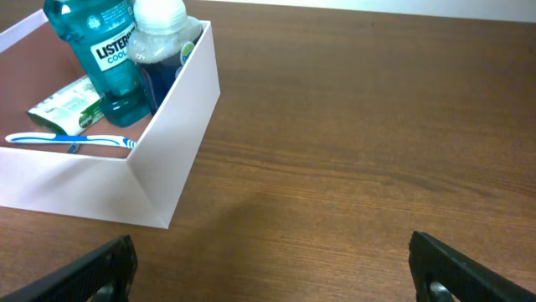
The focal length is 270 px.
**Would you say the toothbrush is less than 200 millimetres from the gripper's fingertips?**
No

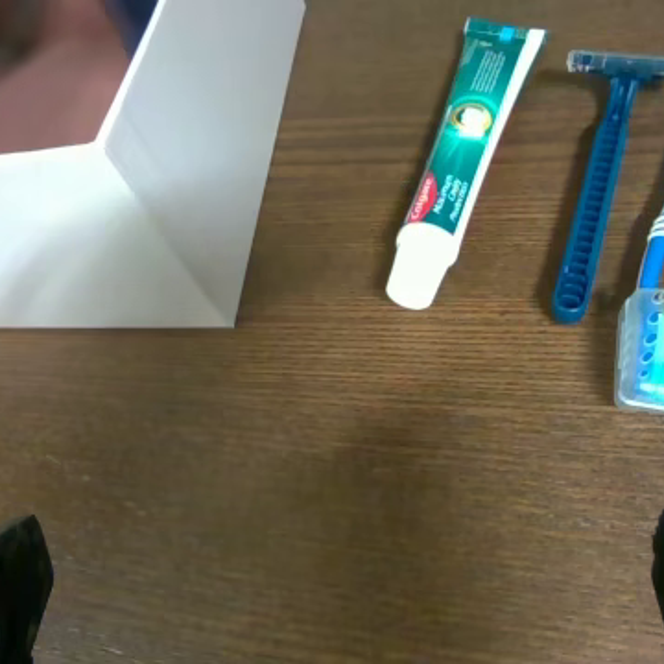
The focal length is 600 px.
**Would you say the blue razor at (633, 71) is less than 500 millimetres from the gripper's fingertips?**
Yes

